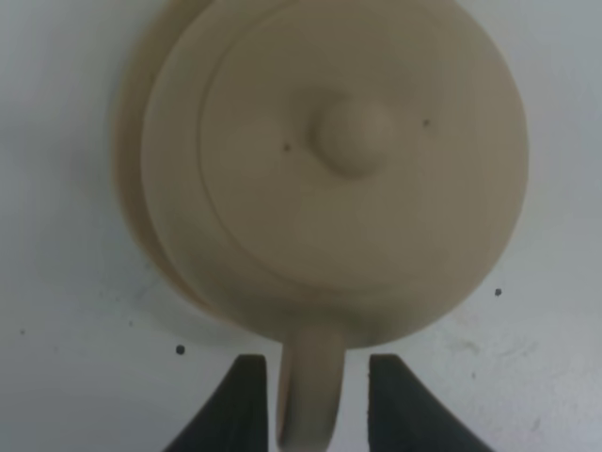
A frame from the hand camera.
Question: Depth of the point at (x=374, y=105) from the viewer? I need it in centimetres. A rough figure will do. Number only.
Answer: 14

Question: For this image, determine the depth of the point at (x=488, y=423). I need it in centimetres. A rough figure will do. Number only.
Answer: 20

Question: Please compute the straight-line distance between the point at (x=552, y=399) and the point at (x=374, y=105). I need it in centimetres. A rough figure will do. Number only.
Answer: 13

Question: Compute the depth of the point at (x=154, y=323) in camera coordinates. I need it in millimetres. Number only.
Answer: 192

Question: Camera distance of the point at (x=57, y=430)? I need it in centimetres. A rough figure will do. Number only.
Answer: 20

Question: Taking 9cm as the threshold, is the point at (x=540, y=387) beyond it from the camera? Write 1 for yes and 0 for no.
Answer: 1

